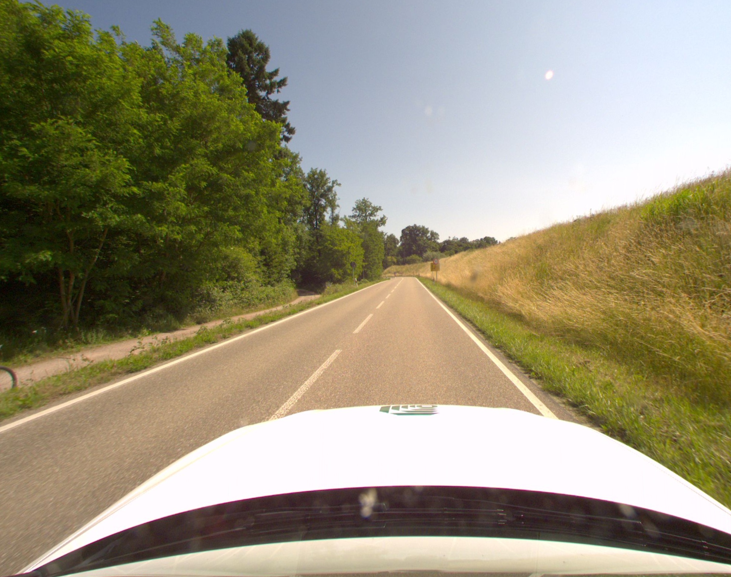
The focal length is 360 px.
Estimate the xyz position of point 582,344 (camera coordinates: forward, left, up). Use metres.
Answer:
(6.80, -4.40, -1.12)

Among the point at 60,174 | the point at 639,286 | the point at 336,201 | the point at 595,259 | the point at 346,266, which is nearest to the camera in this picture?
the point at 639,286

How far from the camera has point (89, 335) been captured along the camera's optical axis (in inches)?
520

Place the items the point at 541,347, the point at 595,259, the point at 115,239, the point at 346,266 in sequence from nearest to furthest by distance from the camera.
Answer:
1. the point at 541,347
2. the point at 595,259
3. the point at 115,239
4. the point at 346,266

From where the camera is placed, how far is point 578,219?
65.3 feet

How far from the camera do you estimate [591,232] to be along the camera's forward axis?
47.8 feet

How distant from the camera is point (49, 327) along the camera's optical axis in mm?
15108

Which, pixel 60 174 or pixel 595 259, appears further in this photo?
pixel 60 174

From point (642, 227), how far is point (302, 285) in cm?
6232

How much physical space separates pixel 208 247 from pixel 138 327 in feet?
20.8

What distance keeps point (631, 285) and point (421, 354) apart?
15.6ft

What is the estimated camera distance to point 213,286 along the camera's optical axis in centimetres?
2463

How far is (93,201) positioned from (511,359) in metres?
12.3

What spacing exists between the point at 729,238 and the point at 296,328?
1054 cm

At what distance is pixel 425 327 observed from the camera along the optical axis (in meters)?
9.83

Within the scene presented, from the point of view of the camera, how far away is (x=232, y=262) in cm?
2832

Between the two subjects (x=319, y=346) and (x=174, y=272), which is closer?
(x=319, y=346)

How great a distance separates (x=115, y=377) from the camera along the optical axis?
592cm

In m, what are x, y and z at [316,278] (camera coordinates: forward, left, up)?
(66.39, 8.55, 1.92)

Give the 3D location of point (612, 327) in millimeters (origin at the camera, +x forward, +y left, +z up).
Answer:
(6364, -4744, -748)

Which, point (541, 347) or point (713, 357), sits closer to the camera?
point (713, 357)

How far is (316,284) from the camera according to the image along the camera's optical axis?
206 ft

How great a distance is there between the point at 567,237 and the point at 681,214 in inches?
345
